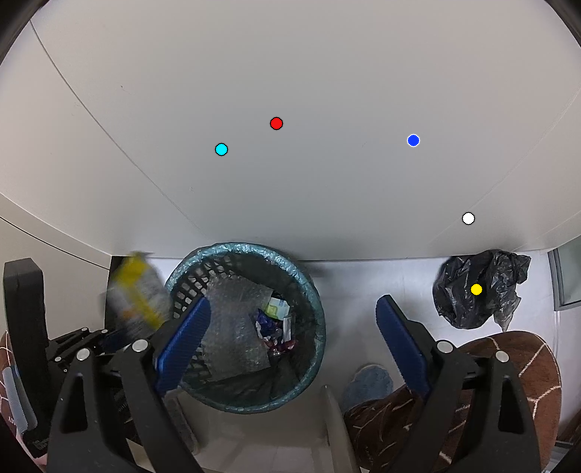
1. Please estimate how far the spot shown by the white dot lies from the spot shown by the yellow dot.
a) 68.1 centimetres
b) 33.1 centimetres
b
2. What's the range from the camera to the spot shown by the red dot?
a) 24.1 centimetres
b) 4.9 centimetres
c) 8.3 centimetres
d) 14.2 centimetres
d
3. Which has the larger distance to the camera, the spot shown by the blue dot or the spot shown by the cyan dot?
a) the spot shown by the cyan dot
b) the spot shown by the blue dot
a
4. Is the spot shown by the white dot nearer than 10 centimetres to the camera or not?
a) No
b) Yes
a
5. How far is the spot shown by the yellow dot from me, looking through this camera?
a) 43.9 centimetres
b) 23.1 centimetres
a
